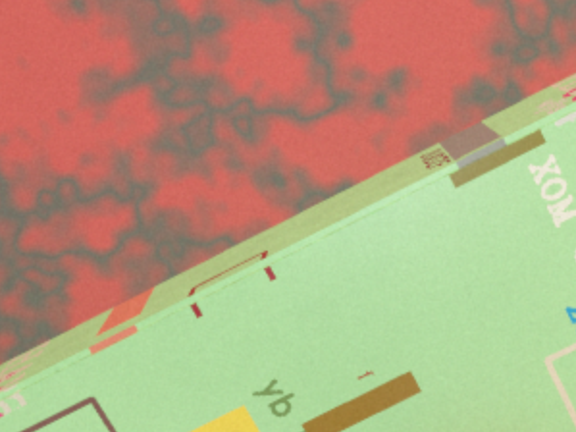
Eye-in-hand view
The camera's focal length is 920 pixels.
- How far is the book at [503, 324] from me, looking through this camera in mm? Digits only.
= 135
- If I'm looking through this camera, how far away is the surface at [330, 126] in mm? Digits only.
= 148
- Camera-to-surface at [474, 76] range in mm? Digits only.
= 146
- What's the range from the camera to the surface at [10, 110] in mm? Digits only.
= 149
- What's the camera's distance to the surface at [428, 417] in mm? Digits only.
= 139
